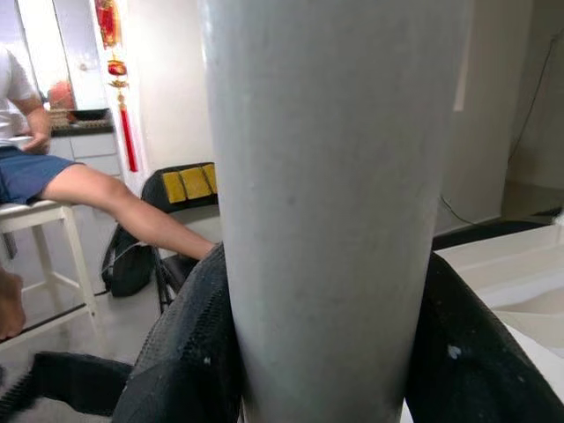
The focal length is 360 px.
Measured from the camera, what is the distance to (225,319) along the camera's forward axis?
62 mm

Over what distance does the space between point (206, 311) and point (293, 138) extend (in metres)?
0.03

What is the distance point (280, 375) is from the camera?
2.39 inches

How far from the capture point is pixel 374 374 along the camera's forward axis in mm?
61

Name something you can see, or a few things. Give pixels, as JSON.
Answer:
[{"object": "stool", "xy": [40, 225]}]

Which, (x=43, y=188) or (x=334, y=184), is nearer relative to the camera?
(x=334, y=184)

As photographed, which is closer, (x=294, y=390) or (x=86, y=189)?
(x=294, y=390)

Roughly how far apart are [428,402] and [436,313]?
0.054 ft

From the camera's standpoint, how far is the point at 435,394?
61 mm

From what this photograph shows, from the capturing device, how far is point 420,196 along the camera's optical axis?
0.177 ft

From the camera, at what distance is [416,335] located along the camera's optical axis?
65mm

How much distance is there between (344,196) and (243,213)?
1.6 cm

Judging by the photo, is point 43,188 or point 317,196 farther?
point 43,188

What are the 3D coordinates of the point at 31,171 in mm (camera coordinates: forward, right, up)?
(1002, -709, 101)

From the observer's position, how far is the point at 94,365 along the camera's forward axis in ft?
0.65

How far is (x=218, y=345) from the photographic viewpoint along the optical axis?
58 millimetres

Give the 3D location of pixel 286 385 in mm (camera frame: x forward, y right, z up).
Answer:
(61, 1, -30)
